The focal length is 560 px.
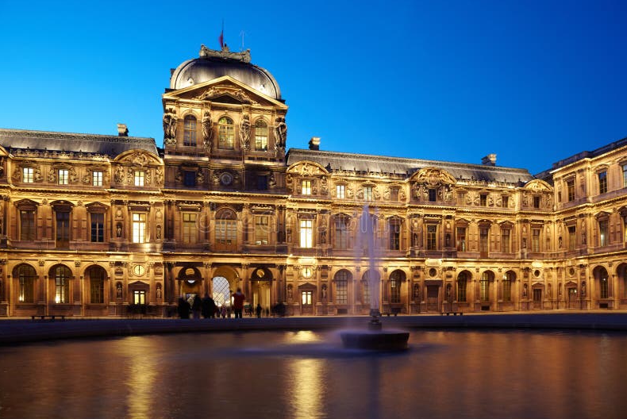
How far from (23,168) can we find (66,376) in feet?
122

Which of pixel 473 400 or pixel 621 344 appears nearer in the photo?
pixel 473 400

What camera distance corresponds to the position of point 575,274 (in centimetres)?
5423

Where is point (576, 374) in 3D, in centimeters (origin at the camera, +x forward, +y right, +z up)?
(1359, 640, -401)

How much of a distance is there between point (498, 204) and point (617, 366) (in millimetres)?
43695

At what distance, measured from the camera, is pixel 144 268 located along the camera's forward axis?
4622cm

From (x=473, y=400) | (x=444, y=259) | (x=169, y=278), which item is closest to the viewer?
(x=473, y=400)

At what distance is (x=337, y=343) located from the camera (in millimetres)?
21599

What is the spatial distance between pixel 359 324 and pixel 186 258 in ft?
61.8

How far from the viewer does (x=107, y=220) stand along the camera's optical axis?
46642 mm

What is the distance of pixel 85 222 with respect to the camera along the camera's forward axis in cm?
4637

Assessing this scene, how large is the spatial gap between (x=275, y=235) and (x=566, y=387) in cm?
3649

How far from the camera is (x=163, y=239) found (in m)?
45.8

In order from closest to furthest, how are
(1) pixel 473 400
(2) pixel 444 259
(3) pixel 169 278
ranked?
(1) pixel 473 400 < (3) pixel 169 278 < (2) pixel 444 259

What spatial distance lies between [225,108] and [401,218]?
63.2ft

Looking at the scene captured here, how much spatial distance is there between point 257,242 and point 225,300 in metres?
8.79

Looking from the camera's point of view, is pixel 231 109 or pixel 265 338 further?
pixel 231 109

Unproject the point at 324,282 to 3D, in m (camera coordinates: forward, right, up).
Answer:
(49.83, 0.96, -6.54)

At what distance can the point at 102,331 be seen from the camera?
2477 cm

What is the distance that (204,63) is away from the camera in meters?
48.7

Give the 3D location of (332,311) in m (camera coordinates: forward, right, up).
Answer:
(49.89, 1.67, -9.09)

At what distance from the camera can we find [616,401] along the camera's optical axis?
10.4 meters

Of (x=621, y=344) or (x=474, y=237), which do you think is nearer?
(x=621, y=344)
